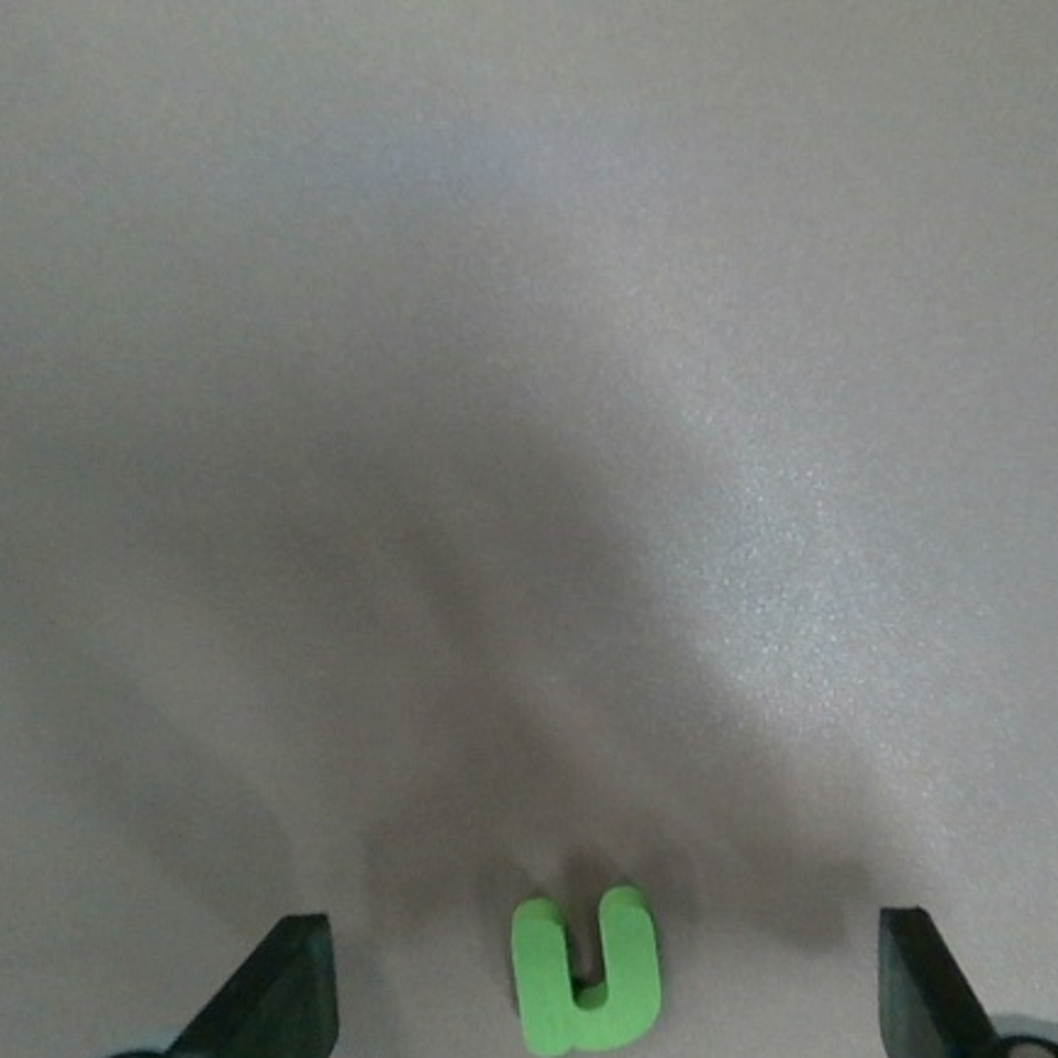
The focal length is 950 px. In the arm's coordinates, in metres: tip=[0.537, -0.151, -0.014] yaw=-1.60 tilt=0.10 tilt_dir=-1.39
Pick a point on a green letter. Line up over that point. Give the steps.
Green letter: pixel (630, 978)
Spot straight below the gripper: (608, 932)
Gap right in the picture ≈ 0.003 m
Gap up in the picture ≈ -0.002 m
Picture right, in the arm's axes = (cos(yaw), sin(yaw)) = (cos(-1.60), sin(-1.60)) = (-0.029, -1.000)
Picture up, in the arm's axes = (-sin(yaw), cos(yaw)) = (1.000, -0.029)
Move = gap right × picture right + gap up × picture up = 0.003 × (-0.029, -1.000) + (-0.002) × (1.000, -0.029) = (-0.002, -0.003) m
Target = tip + move = (0.537, -0.151) + (-0.002, -0.003) = (0.535, -0.154) m
Length of the move = √((-0.002)² + (-0.003)²) = 0.004 m
Already lined up (within 0.02 m)? 0.004 < 0.02, so yes
